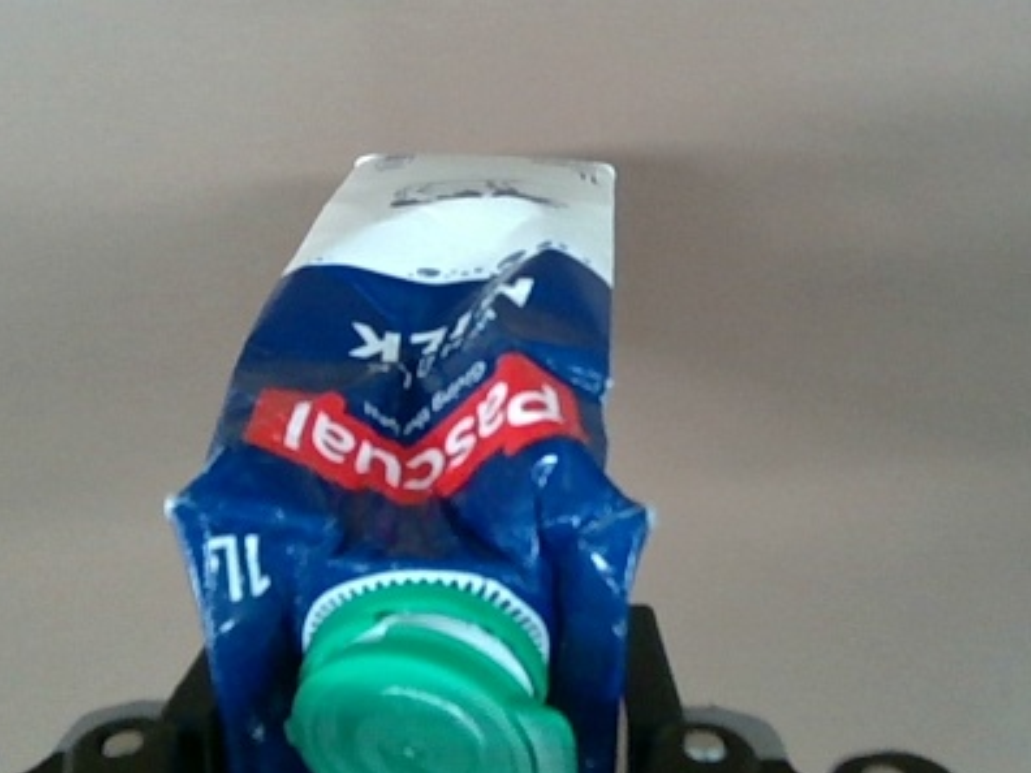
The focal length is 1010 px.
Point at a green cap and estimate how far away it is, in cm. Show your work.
Pixel: (420, 717)
Edge pixels: (295, 705), (548, 705)
Apparent size = 548 − 295 = 253 px
Actual size ≈ 3.0 cm
Depth = focal length × actual size ÷ apparent size = 1010 × 3.0 ÷ 253 = 12.0 cm
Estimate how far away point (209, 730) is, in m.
0.12
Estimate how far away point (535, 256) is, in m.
0.19
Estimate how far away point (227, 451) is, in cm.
13.2
